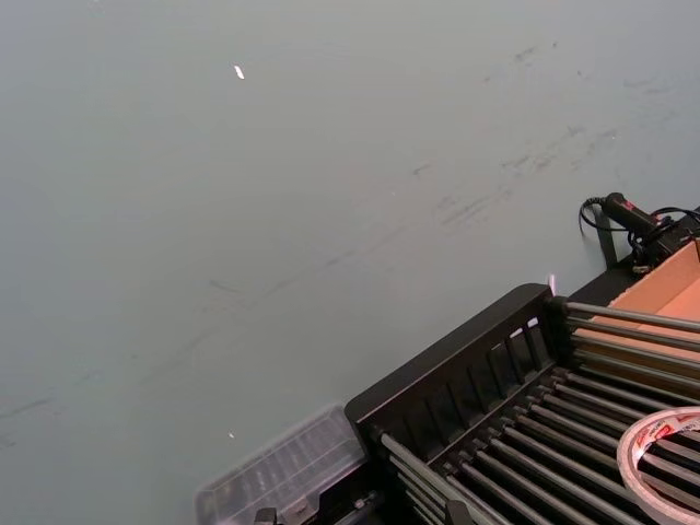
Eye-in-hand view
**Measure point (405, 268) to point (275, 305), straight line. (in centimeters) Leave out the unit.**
14

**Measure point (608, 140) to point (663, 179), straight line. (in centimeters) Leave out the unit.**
13

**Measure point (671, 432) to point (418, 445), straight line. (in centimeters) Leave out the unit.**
19

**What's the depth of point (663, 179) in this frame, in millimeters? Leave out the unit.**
606

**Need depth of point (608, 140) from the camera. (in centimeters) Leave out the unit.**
55

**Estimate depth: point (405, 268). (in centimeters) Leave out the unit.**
46

